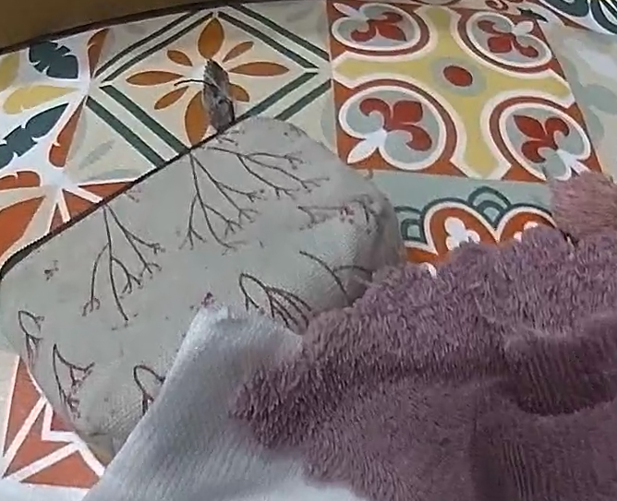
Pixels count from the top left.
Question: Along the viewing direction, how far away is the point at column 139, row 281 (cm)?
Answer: 13.6 centimeters

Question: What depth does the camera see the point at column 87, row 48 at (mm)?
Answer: 217 millimeters

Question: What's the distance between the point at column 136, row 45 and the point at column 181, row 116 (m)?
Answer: 0.052 meters

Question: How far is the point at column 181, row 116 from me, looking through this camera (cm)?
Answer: 18.9 centimeters

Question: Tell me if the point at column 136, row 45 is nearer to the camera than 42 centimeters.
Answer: yes

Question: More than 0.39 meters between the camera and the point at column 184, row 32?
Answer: no

